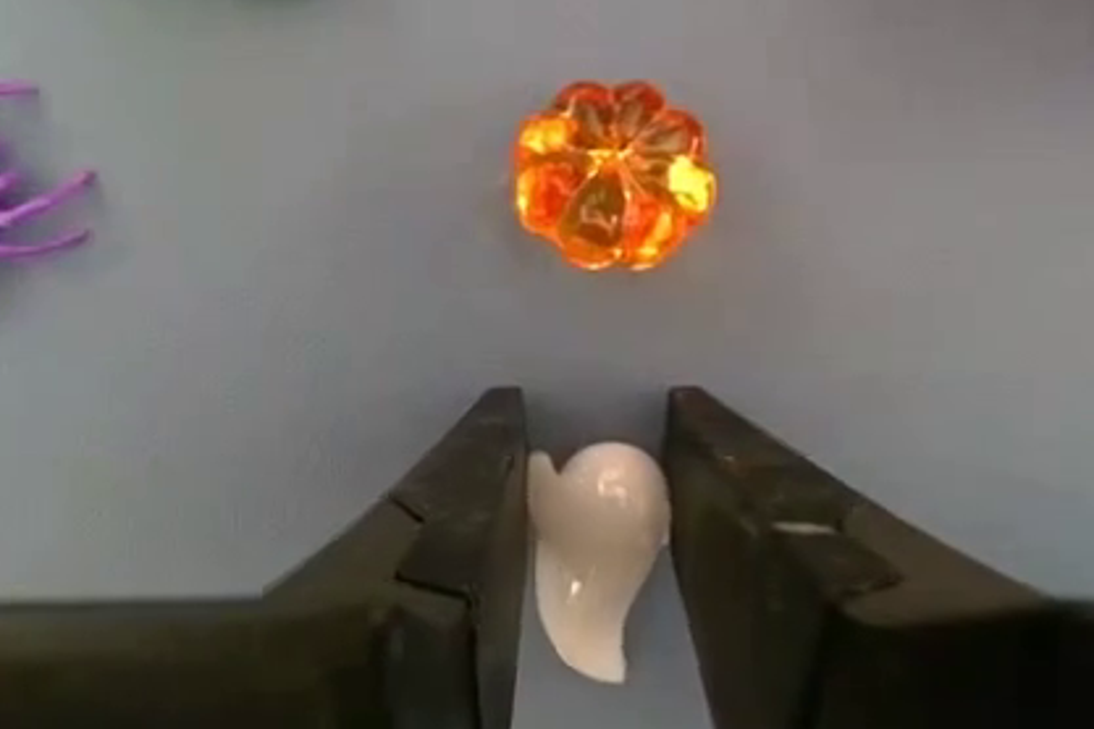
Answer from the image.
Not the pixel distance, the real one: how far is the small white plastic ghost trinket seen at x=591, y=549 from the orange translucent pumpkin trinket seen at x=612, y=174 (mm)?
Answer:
The distance from the small white plastic ghost trinket seen at x=591, y=549 to the orange translucent pumpkin trinket seen at x=612, y=174 is 43mm.
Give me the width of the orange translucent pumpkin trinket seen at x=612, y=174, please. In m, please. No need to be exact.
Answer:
The true width of the orange translucent pumpkin trinket seen at x=612, y=174 is 0.02m.
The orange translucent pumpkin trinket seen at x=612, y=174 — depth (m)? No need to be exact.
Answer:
The orange translucent pumpkin trinket seen at x=612, y=174 sits 0.10m from the camera.
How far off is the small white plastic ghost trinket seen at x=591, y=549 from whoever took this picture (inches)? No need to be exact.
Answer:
The small white plastic ghost trinket seen at x=591, y=549 has a depth from the camera of 4in.
